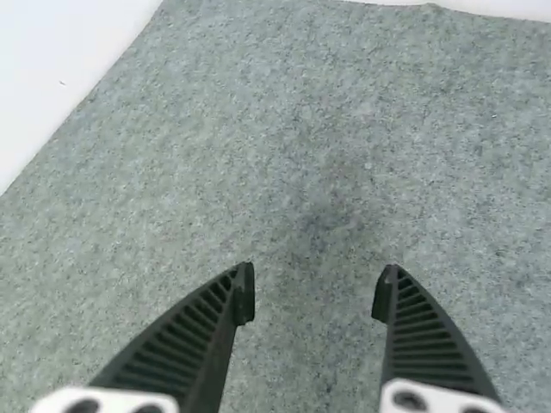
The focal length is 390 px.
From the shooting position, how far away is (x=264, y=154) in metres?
0.31

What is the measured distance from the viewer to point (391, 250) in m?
0.24

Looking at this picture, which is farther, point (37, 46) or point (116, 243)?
point (37, 46)

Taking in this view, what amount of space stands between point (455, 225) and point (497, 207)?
0.088 ft

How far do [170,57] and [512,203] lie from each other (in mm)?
332

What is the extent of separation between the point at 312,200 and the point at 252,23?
20.8 centimetres

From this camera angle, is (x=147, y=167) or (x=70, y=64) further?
(x=70, y=64)

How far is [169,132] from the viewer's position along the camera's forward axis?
0.35m

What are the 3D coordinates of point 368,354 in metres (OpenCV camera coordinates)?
(0.047, 0.084, 0.223)

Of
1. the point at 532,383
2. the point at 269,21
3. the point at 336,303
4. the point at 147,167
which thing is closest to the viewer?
the point at 532,383

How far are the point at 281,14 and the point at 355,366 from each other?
0.32 metres

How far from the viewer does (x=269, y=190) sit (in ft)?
0.95

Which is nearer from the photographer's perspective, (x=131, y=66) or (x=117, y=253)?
(x=117, y=253)

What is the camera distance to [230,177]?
0.30 meters

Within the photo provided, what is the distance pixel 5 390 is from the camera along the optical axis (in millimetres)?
280

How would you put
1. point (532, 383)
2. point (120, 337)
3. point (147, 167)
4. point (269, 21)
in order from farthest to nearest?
point (269, 21) > point (147, 167) > point (120, 337) > point (532, 383)

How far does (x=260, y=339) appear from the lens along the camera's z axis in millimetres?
243

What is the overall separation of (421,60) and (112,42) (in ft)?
1.04

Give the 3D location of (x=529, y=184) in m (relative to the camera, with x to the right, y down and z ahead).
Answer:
(0.149, -0.014, 0.238)

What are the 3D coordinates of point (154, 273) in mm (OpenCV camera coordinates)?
(-96, 49, 287)

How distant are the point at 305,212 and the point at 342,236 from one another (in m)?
0.03

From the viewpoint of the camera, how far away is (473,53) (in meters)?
0.29

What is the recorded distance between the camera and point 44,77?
14.86 inches
